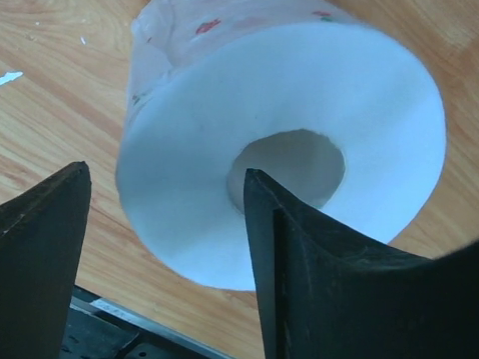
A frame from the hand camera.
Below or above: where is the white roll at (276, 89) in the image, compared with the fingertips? above
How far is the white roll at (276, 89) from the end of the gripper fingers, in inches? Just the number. 1.9
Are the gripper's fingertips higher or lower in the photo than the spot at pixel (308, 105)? lower
